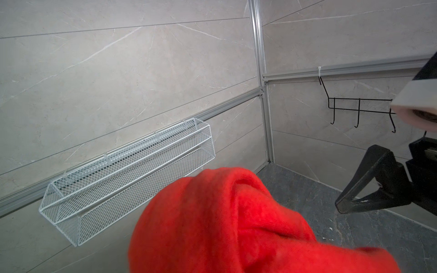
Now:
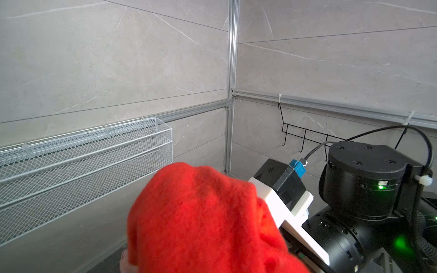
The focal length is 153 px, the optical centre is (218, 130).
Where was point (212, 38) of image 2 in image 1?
[234, 29]
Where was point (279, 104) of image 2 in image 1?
[320, 78]
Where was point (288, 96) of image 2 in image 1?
[330, 66]
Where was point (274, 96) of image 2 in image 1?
[313, 70]
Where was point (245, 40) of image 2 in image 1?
[269, 20]
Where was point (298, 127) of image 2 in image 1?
[349, 99]
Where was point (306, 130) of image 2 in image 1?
[360, 100]
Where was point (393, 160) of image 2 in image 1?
moved
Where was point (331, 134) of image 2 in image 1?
[397, 98]
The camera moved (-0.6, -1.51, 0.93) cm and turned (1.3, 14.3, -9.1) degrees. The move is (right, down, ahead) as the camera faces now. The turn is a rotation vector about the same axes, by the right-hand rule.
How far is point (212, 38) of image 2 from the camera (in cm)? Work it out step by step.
Same point in image 1: (234, 29)
Lens distortion: small, but non-square pixels can throw off triangulation
Depth ≈ 67.3 cm
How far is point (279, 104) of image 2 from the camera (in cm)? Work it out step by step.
Same point in image 1: (320, 78)
Lens distortion: small
Corrected for the turn = (320, 78) rotated by (-1.3, -14.3, 9.1) degrees = (277, 100)
Parallax in y = 100 − 104 = -4 px, too small to triangulate
Depth ≈ 68.6 cm
